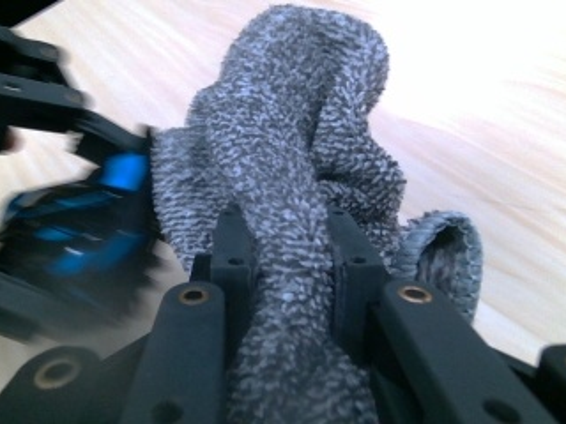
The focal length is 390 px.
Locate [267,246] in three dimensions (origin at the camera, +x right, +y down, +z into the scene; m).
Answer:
(-0.004, 0.008, 0.086)

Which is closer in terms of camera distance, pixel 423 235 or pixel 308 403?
pixel 308 403

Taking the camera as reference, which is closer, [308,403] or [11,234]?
[308,403]

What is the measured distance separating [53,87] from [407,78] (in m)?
0.23

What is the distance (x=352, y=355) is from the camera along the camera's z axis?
0.08m

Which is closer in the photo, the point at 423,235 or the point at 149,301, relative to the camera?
the point at 423,235

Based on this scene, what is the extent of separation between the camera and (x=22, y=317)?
4.29 inches

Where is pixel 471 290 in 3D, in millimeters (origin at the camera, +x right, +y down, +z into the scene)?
(51, 22, 110)

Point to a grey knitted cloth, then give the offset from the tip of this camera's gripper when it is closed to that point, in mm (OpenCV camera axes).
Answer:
(298, 193), offset (5, -11, -18)

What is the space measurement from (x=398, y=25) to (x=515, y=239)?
193mm

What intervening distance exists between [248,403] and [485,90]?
0.27 metres

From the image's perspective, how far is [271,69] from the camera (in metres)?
0.11

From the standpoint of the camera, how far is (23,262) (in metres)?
0.12

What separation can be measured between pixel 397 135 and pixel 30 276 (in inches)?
8.62

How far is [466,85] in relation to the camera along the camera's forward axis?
0.27 metres

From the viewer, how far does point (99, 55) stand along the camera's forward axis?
35.4 cm

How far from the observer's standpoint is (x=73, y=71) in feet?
1.14

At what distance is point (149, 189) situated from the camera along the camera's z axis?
13.1 centimetres
